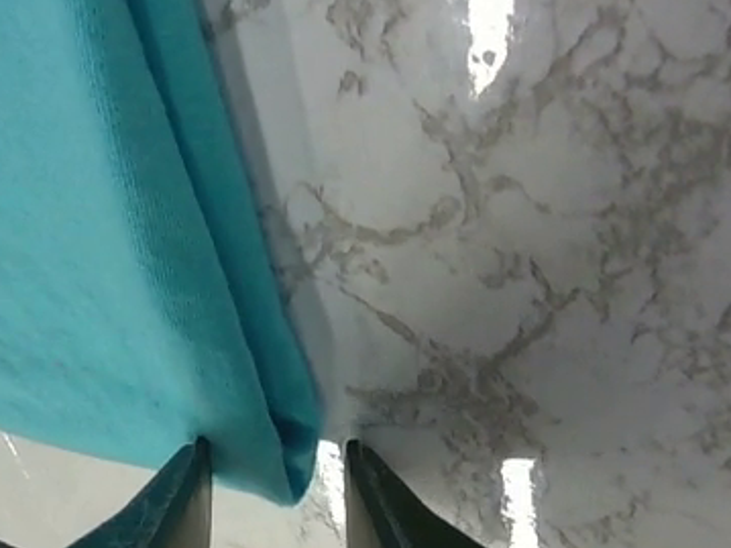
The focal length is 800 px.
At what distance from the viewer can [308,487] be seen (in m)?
0.151

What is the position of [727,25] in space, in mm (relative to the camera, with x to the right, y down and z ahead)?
(36, -24, 85)

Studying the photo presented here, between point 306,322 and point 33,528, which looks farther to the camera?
point 33,528

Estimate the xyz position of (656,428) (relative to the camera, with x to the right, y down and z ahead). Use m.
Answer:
(0.040, 0.022, 0.114)

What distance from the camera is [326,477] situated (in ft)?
0.512

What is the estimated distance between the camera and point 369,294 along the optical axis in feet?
0.412

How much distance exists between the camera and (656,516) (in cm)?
12.2

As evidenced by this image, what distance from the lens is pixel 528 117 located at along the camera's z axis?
9.9 cm

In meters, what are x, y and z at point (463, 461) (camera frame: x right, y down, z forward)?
(0.017, 0.032, 0.135)

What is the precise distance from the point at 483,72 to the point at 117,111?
53 mm

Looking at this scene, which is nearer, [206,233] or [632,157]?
[632,157]

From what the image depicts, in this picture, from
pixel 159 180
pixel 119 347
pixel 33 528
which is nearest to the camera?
pixel 159 180

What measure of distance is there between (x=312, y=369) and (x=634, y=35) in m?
0.077

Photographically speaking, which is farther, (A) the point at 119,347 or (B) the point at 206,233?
(A) the point at 119,347

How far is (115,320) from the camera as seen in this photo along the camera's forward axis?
146 mm

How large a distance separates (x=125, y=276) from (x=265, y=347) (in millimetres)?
27

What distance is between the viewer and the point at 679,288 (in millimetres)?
101

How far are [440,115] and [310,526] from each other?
0.331 feet

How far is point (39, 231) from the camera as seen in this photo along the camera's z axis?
0.474 ft

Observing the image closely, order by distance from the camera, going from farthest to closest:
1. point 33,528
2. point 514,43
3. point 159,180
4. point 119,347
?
point 33,528 > point 119,347 > point 159,180 > point 514,43

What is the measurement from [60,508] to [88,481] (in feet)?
0.099

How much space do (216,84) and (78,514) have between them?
0.160 metres

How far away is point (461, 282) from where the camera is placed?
0.381 feet
